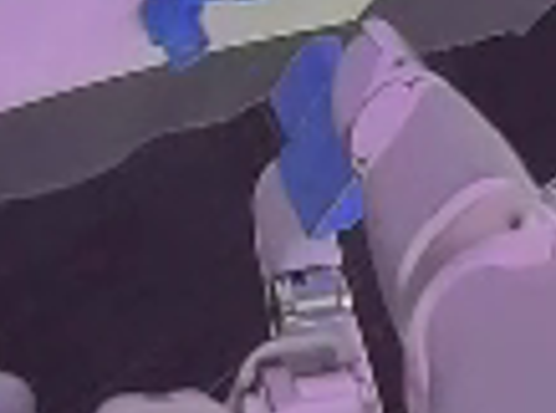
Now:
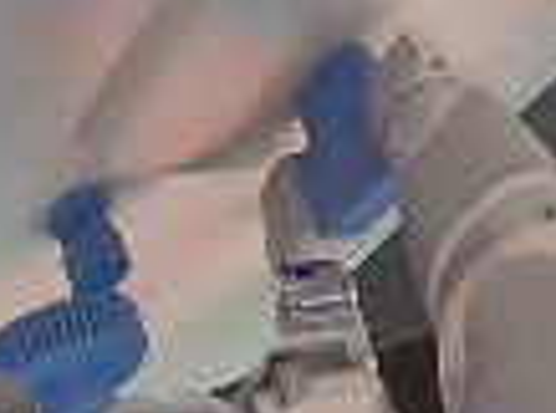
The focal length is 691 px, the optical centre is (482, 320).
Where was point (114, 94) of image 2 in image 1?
out of view
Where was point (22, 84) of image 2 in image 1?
out of view
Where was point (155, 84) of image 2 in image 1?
out of view
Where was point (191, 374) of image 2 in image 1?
out of view
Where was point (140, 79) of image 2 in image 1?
out of view
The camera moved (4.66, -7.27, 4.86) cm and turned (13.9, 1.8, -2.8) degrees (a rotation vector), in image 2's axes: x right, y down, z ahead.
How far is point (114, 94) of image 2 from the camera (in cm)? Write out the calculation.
Match in image 1: out of view, so can't triangulate
Depth by eye ≈ 10.8 cm
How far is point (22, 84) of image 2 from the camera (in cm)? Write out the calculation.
Match in image 1: out of view, so can't triangulate
Depth by eye ≈ 9.2 cm
